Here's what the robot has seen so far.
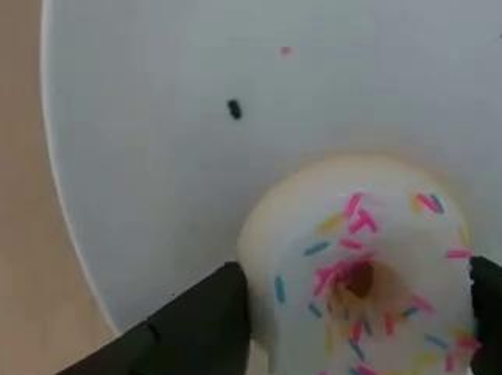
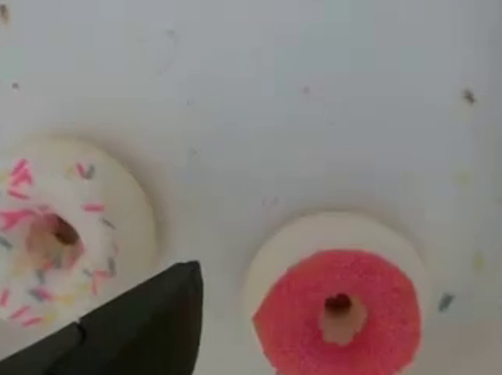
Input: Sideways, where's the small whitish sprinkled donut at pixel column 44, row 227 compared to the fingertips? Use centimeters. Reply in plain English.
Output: I'd say 7.6 centimeters to the left.
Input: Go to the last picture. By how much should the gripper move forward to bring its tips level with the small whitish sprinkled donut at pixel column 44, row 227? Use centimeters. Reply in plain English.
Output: I'd say 1.9 centimeters.
